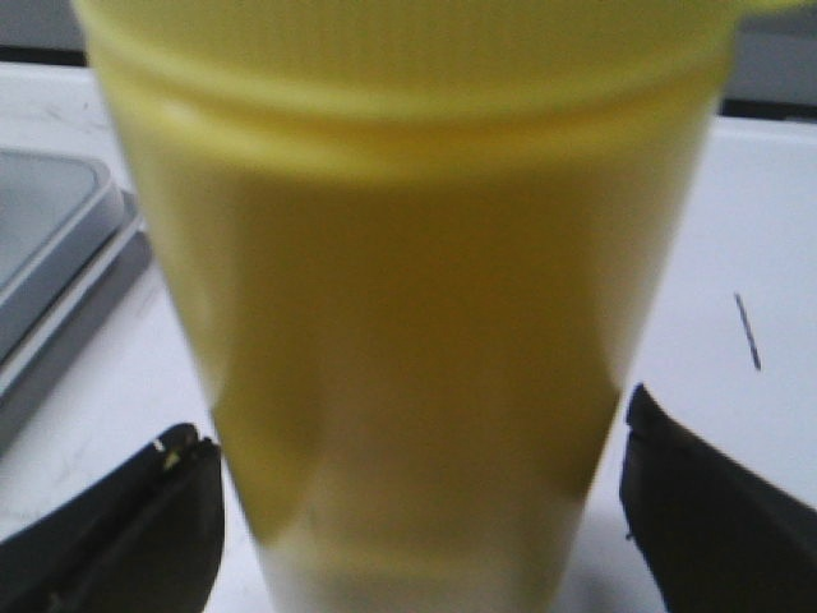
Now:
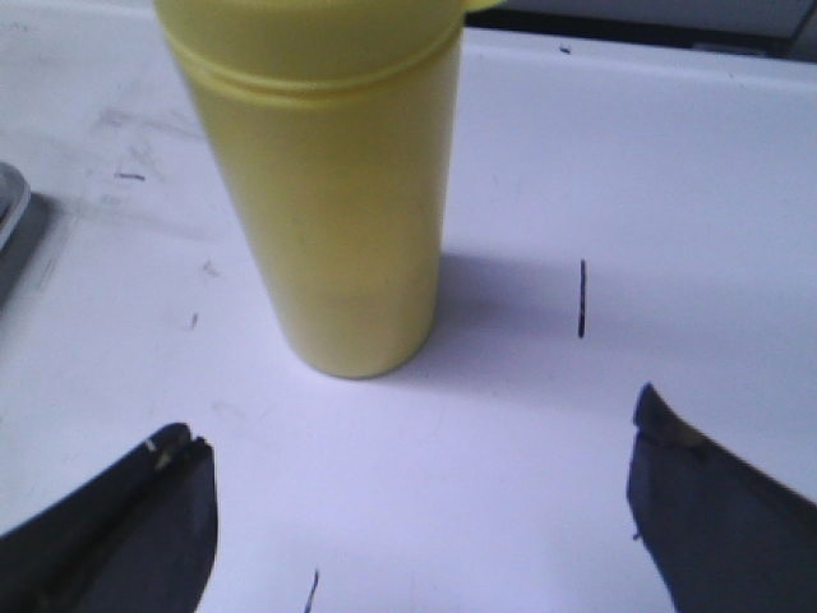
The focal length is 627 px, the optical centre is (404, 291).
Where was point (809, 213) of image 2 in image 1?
out of view
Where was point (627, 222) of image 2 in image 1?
[773, 263]
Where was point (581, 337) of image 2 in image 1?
[759, 369]
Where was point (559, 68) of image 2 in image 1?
hidden
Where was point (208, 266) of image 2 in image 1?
hidden
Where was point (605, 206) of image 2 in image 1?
[744, 249]
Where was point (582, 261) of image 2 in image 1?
[736, 295]
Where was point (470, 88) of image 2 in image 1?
hidden
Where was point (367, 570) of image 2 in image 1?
out of view
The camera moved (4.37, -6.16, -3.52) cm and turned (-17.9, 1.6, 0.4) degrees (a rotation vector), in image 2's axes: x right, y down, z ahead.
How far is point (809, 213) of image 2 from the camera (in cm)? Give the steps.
In image 1: out of view, so can't triangulate
Depth by eye ≈ 28.6 cm
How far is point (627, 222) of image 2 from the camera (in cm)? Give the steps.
In image 1: (773, 263)
Lens distortion: small
With the camera's turn undone = (773, 263) rotated by (17.9, -1.6, -0.4) degrees = (772, 57)
Disparity in y = 57 - 222 = -165 px
Pixels from centre = 57 - 291 = -234 px
Depth = (focal length · move down - pixels from centre · move ahead) / disparity = (627 · (-6.16) - (-234) · (-3.52)) / (-165) = (-3862.32 - 823.68) / (-165) = -4686 / (-165) = 28.4 cm
